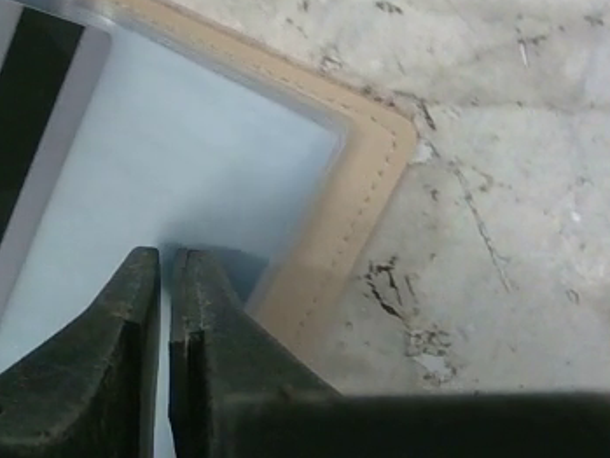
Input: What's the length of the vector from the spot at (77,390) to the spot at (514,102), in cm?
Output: 9.7 centimetres
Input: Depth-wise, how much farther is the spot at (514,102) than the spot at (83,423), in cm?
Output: 7.5 centimetres
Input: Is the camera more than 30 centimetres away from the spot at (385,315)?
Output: No
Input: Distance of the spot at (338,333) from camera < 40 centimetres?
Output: Yes
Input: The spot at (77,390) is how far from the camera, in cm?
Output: 7.8 centimetres
